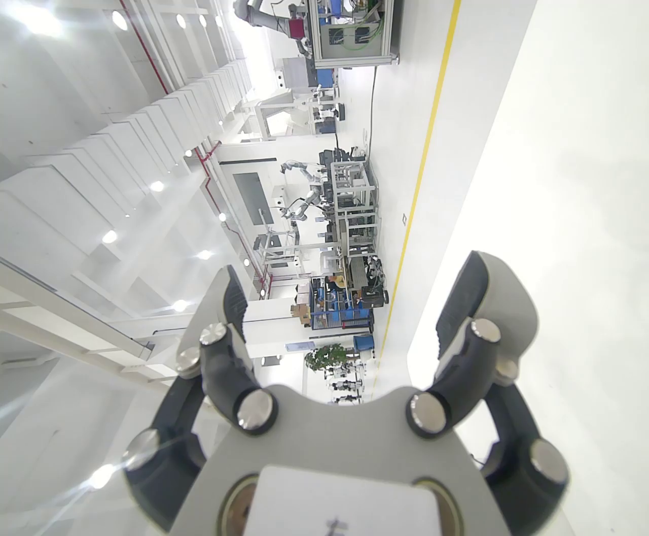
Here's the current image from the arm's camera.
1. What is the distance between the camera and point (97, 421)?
12.5 feet
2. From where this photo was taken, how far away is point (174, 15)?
12.0 feet
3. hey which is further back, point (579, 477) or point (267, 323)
point (267, 323)
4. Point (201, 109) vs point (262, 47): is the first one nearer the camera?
yes
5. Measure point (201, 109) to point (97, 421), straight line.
18.4 feet
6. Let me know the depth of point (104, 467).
12.0 feet
